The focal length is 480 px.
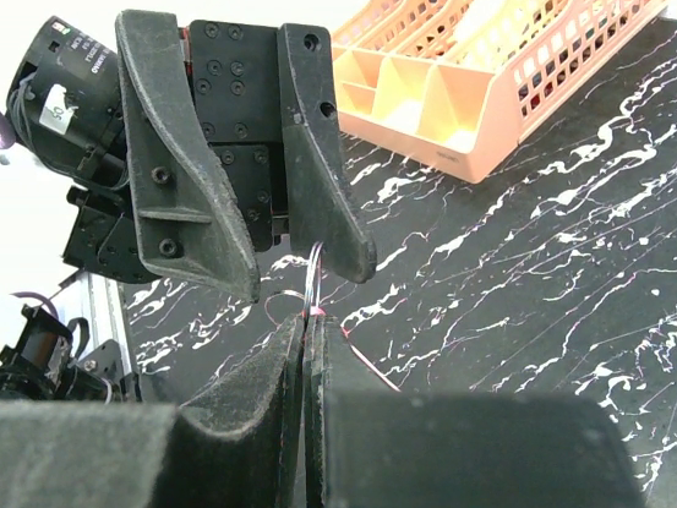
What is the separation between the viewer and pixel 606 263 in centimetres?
37.6

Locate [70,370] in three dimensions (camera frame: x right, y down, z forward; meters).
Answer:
(-0.273, 0.118, 0.480)

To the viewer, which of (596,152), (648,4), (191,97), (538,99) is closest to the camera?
(191,97)

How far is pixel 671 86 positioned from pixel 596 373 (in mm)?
316

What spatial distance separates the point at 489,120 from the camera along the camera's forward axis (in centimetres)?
46.2

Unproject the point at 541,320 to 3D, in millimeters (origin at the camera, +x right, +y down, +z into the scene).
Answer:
(156, 51, 369)

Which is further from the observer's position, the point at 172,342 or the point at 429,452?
the point at 172,342

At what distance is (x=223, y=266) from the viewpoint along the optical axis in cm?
16.4

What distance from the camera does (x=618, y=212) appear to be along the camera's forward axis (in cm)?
40.2

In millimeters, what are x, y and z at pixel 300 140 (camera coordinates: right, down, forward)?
(-15, -45, 194)

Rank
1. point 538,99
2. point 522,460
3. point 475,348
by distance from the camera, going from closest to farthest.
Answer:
1. point 522,460
2. point 475,348
3. point 538,99

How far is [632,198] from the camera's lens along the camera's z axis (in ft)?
1.328

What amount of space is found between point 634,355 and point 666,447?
62 millimetres

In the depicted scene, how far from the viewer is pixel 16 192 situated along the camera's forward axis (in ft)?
2.134

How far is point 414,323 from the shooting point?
1.372 ft

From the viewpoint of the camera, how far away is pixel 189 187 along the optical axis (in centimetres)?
18.1

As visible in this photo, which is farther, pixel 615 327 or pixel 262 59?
pixel 615 327

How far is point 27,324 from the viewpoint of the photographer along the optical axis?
16.94 inches

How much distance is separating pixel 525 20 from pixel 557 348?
40.0 cm

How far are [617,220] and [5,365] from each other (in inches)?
20.94

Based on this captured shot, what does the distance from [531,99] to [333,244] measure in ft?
1.310

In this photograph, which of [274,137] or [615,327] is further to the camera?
[615,327]

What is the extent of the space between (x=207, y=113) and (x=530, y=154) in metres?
0.386
